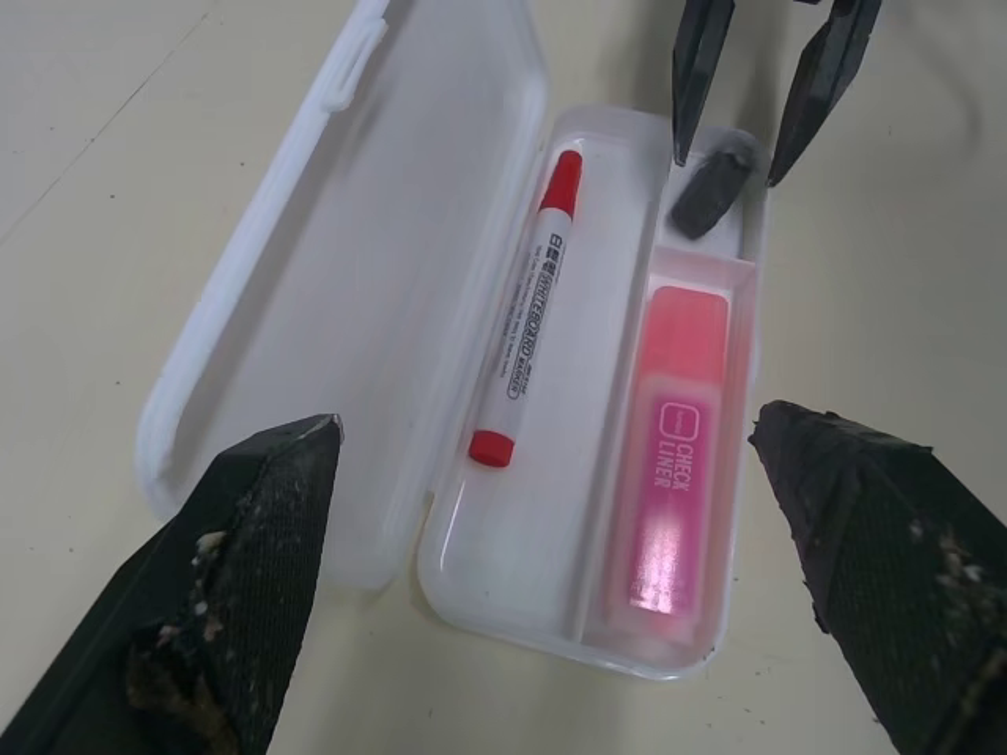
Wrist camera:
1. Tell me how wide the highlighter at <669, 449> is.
2.8 cm
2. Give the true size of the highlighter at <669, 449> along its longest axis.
11.1 cm
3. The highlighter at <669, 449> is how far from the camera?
18.5 cm
